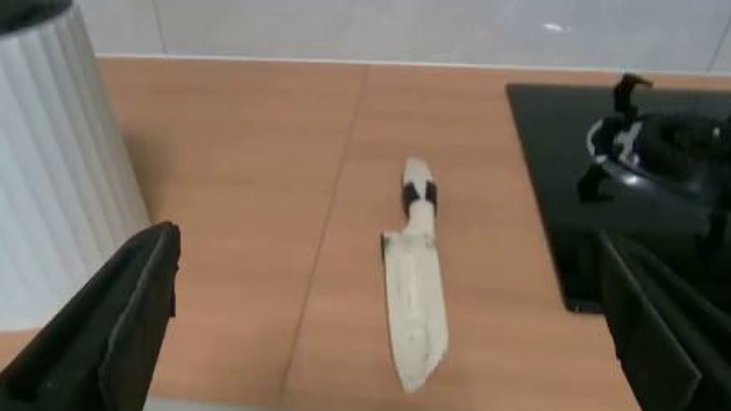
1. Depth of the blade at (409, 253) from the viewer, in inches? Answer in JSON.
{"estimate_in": 16.5}
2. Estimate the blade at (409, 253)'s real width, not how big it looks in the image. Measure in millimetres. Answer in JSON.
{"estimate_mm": 42}
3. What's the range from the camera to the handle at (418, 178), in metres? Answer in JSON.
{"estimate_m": 0.491}
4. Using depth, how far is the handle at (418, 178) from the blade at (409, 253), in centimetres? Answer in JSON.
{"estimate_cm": 10.2}
